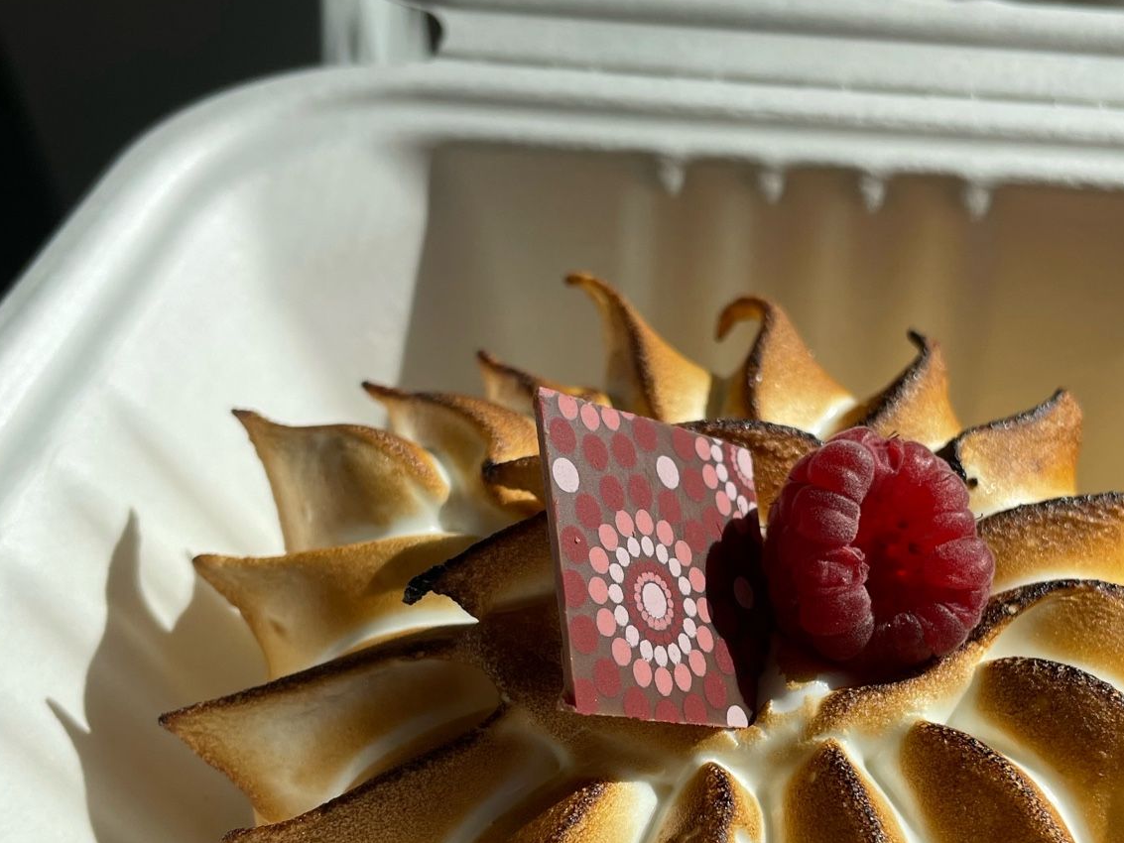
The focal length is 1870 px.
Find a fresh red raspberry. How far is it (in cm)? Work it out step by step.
Location: (875, 553)
Endpoints: (833, 436), (915, 666)
Size in the image = sqrt((915 - 833)^2 + (666 - 436)^2) = 244 px
True size ≈ 2.1 cm
Distance from the camera = focal length * true size / size in the image = 1870 * 2.1 / 244 = 16.1 cm
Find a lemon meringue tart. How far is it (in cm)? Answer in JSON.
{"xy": [702, 825], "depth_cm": 15.4}
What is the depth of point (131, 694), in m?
0.186
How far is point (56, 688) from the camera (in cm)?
17.6
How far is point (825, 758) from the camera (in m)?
0.157
